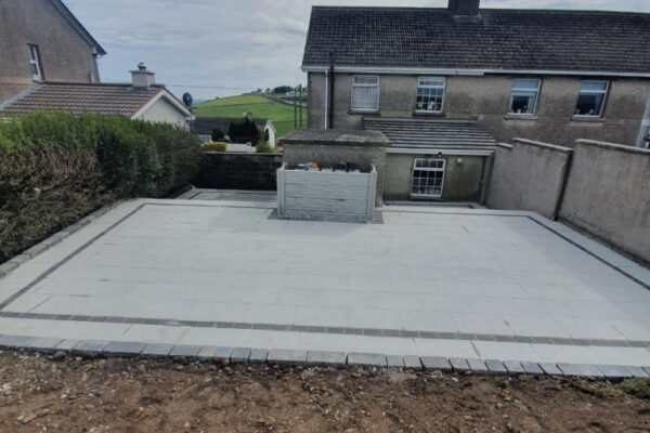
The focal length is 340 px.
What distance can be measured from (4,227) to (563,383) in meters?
8.03

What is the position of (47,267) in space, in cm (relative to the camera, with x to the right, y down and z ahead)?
(-454, 84, 554)

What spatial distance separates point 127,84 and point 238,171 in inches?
254

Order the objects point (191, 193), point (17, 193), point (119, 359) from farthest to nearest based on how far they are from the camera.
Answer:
point (191, 193), point (17, 193), point (119, 359)

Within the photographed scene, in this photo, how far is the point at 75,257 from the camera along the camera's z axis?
6.00 meters

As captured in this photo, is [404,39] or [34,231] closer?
[34,231]

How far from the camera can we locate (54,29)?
17.2 meters

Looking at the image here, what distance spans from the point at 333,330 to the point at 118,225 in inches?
229

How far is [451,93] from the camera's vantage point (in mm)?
13969

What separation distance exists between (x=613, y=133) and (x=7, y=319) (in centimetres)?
1988

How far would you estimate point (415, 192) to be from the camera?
41.5 ft

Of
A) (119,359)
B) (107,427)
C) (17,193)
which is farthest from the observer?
(17,193)

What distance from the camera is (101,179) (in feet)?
27.3

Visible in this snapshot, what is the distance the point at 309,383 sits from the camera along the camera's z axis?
11.3ft

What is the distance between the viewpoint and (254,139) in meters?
29.2

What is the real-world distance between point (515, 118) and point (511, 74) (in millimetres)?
1775

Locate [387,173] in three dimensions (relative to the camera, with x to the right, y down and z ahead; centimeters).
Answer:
(230, -158, 1251)

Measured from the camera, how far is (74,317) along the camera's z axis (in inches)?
172

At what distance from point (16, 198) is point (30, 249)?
92 cm

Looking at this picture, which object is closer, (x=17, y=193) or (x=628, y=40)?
(x=17, y=193)

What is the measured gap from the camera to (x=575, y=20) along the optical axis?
15.4 m

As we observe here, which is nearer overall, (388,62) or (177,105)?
(388,62)

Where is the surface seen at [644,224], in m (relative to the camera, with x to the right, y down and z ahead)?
(5.95, 0.15, 6.33)
